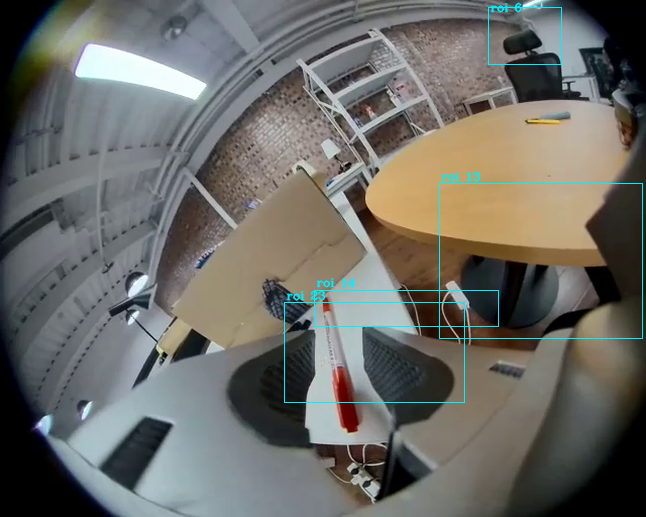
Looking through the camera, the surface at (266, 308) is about 167 millimeters away.
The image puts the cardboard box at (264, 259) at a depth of 153 millimeters.
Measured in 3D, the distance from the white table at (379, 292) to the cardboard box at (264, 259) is 125 millimeters.
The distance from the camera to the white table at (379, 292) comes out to 152 millimeters.
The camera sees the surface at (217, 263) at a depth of 138 millimeters.
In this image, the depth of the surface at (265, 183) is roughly 1981 millimeters.
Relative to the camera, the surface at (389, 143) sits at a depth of 1772 millimeters.
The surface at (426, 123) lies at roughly 1619 millimeters from the camera.
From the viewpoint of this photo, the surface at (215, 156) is 1669 millimeters away.
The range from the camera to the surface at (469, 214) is 160 millimeters.
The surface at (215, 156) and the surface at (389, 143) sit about 2516 millimeters from each other.
